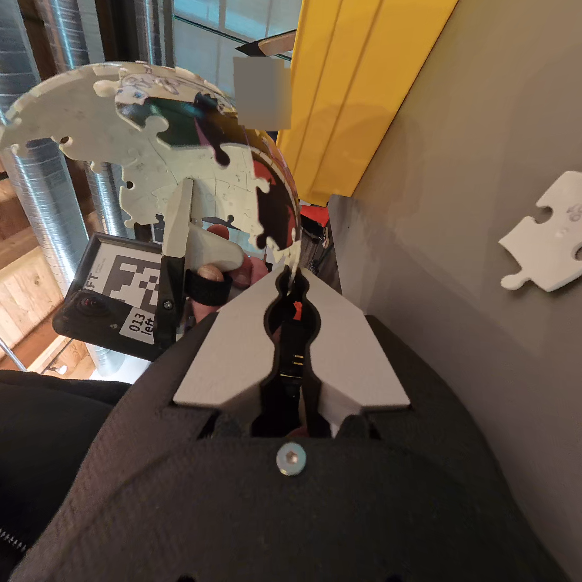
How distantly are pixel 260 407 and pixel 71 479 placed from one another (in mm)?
240

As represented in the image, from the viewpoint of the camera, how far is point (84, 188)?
3.098 m

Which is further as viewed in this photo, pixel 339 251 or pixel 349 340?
pixel 339 251

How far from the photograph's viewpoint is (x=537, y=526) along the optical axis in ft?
0.215

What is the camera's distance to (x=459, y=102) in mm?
139

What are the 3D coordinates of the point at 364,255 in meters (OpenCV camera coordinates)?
(0.067, -0.032, 0.222)

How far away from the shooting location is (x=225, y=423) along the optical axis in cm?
5.9

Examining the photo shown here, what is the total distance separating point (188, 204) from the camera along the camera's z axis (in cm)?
17.0

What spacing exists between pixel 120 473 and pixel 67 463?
24.3cm

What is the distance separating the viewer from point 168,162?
0.523ft

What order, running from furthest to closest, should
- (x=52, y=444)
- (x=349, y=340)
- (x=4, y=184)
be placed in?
(x=4, y=184) > (x=52, y=444) > (x=349, y=340)

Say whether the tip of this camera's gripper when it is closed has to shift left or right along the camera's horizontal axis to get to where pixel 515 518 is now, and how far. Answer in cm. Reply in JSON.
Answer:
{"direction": "right", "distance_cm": 4.1}

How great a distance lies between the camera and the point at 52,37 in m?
2.067

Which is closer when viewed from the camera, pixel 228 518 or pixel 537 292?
pixel 228 518

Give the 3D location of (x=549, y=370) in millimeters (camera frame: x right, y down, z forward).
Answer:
(75, 23, 71)

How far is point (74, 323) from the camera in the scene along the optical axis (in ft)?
0.677

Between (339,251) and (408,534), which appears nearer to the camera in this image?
(408,534)

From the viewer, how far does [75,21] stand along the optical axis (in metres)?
2.055

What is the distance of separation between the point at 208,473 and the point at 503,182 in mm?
140

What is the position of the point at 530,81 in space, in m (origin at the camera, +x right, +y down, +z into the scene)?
(0.097, -0.085, 0.098)

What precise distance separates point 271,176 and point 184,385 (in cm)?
8.1

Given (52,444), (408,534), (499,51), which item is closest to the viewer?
(408,534)

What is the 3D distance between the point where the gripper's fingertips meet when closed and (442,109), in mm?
139

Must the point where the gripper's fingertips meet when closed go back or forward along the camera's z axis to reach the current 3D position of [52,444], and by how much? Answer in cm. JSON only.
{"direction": "forward", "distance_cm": 6.2}

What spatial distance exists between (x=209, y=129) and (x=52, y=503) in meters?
0.278

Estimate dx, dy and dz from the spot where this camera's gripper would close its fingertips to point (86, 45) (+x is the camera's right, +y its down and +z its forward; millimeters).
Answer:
(-1838, -2199, 2045)

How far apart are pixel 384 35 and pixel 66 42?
10.980 ft
